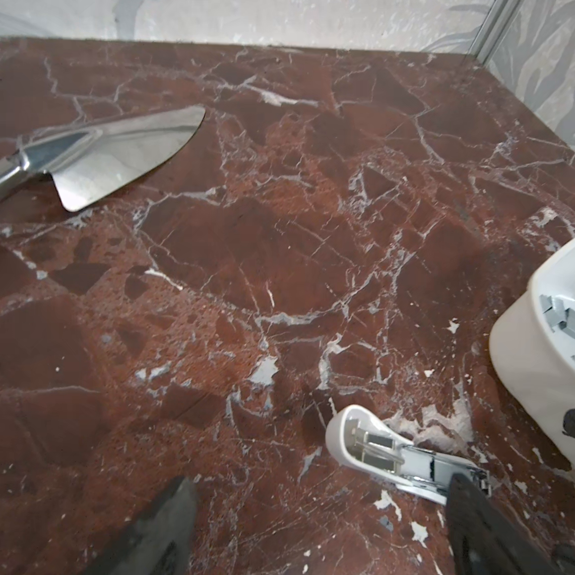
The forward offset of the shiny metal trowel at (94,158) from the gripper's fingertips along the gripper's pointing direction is 20 cm.
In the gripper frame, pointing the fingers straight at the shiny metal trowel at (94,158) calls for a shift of 16 cm left and 6 cm up.
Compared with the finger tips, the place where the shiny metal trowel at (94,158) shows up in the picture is higher.
